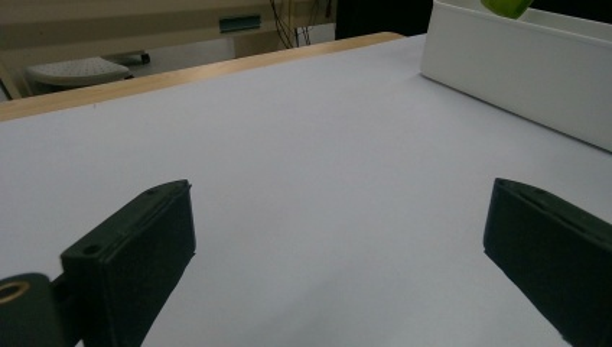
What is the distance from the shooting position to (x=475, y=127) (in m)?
0.335

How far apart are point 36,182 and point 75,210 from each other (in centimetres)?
4.9

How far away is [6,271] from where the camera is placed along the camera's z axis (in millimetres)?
172

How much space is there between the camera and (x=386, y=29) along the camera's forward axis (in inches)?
48.84

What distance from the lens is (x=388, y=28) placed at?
122.8cm

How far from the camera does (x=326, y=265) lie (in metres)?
0.189

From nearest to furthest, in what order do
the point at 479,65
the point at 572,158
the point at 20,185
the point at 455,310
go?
the point at 455,310 < the point at 20,185 < the point at 572,158 < the point at 479,65

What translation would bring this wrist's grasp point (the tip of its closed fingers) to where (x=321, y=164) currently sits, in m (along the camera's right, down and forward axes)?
(0.003, -0.015, 0.154)

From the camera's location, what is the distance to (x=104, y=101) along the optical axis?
1.067ft

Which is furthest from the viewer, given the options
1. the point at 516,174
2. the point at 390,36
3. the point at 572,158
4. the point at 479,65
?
the point at 390,36

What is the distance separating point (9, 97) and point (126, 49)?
16.42 inches

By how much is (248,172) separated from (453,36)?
1.008ft

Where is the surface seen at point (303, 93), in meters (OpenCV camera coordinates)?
(-0.003, -0.095, 0.372)

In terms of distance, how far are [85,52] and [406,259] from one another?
4.614 ft

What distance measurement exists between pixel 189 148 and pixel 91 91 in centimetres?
20.5

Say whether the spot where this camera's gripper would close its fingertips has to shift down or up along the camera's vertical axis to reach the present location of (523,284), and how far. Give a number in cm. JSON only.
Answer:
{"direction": "down", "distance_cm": 2.2}

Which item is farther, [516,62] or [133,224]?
[516,62]

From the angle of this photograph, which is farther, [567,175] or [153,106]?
[153,106]

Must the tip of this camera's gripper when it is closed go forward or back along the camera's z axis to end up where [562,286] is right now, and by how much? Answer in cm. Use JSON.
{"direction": "back", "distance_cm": 4.2}

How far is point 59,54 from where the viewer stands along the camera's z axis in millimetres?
1116

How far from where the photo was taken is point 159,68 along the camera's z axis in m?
1.885

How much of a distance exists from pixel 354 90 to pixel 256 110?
13.1 cm

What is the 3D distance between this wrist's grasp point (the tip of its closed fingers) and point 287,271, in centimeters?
8.9

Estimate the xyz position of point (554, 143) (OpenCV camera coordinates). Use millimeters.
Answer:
(257, -31, 321)

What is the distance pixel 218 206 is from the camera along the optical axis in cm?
22.1

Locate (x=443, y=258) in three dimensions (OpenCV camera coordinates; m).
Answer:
(0.088, 0.054, 0.199)

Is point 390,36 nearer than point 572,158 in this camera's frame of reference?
No
